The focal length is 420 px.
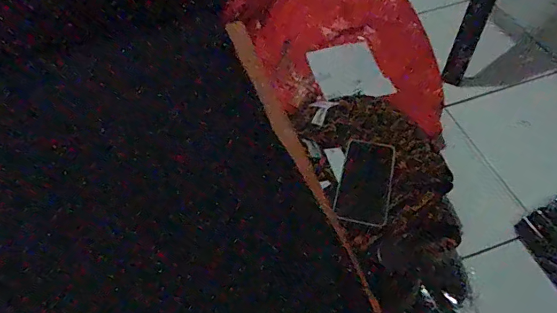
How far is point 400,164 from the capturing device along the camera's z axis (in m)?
0.642

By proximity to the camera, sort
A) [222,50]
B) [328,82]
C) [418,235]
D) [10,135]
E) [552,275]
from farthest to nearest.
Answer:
[328,82]
[552,275]
[418,235]
[222,50]
[10,135]

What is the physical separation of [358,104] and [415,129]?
111 mm

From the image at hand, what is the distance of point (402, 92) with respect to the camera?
0.879 meters

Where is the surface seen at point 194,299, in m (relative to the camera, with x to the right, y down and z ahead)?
(-0.087, 0.149, 0.439)

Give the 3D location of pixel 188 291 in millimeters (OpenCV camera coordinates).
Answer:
(-93, 140, 436)

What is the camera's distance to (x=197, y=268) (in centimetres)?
44.2

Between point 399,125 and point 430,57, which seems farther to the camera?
point 430,57

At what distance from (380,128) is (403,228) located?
0.605ft

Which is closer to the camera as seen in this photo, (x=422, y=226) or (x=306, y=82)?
(x=422, y=226)

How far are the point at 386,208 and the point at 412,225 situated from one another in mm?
44

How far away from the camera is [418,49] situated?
37.80 inches

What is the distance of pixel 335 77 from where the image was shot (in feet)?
2.962

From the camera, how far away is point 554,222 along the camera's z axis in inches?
25.46

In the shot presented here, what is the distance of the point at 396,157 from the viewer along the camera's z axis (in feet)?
2.136

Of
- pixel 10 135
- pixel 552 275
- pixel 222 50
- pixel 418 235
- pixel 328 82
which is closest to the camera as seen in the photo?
pixel 10 135

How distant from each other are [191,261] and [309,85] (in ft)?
1.874

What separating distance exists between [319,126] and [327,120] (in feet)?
0.066

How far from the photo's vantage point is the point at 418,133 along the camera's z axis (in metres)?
0.682

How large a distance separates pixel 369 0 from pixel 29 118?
949 mm

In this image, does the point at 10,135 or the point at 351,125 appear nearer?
the point at 10,135

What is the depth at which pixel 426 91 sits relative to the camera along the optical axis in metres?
0.874

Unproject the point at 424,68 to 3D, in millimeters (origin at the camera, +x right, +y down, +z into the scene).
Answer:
(318, -191, 918)
